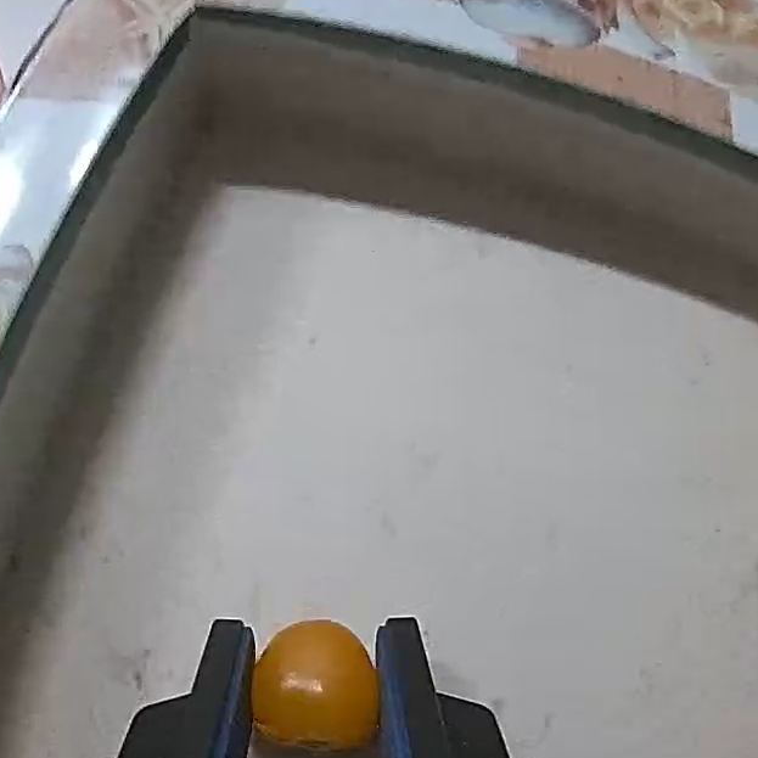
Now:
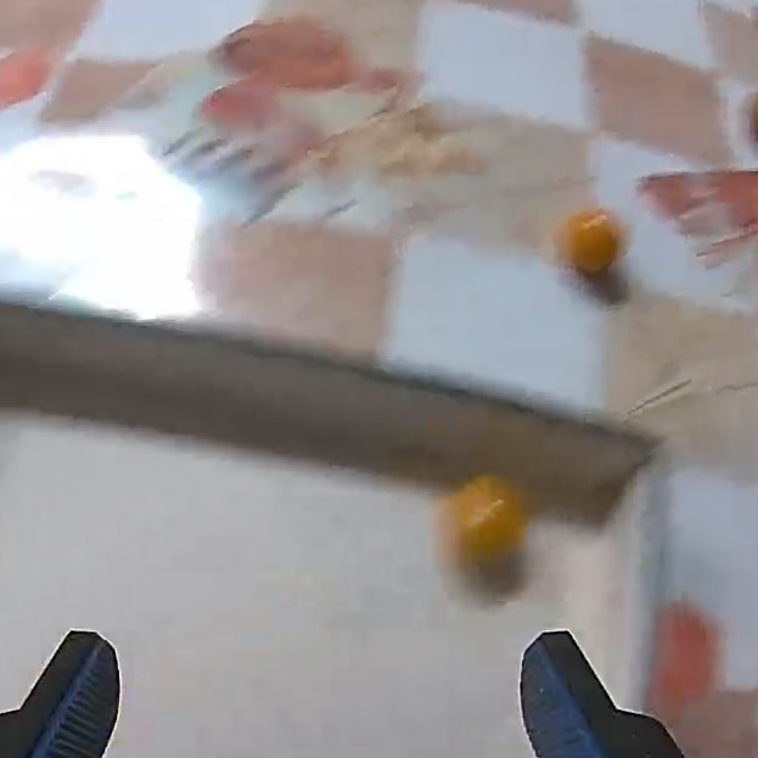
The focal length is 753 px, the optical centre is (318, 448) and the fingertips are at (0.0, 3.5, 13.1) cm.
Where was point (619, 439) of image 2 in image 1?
out of view
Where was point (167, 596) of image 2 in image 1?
[511, 404]
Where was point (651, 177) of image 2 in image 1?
out of view
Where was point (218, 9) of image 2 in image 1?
out of view
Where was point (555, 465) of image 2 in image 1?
out of view
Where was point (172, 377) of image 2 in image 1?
[505, 172]
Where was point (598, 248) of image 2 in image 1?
out of view
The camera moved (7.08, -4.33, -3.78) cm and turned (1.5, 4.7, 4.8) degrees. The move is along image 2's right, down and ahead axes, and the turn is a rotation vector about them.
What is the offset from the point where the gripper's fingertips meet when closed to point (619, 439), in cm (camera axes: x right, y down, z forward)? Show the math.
In image 1: out of view, so can't triangulate
Estimated depth ≈ 18.0 cm
Right of the camera ≈ 7.6 cm
Down from the camera ≈ -0.2 cm
From the fingertips = (right, down, depth) - fingertips = (7.6, -0.2, 18.0) - (0.0, 3.5, 13.1) = (7.6, -3.7, 4.9) cm
Between the fingers? no
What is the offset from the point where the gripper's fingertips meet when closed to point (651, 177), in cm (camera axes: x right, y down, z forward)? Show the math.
In image 1: out of view, so can't triangulate
Estimated depth ≈ 24.6 cm
Right of the camera ≈ 12.3 cm
Down from the camera ≈ -10.0 cm
From the fingertips = (right, down, depth) - fingertips = (12.3, -10.0, 24.6) - (0.0, 3.5, 13.1) = (12.3, -13.5, 11.5) cm
Between the fingers? no
